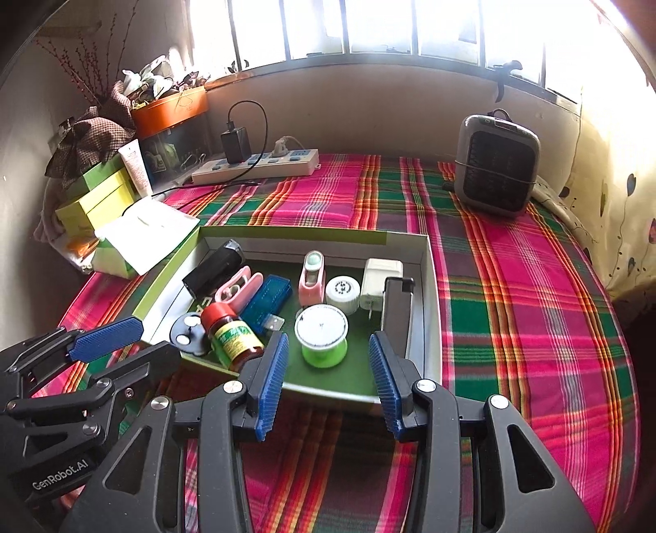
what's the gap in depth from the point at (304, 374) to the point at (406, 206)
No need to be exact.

Roughly 144 mm.

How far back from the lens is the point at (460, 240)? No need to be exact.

Roughly 261 mm.

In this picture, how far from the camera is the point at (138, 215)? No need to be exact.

Roughly 292 mm.

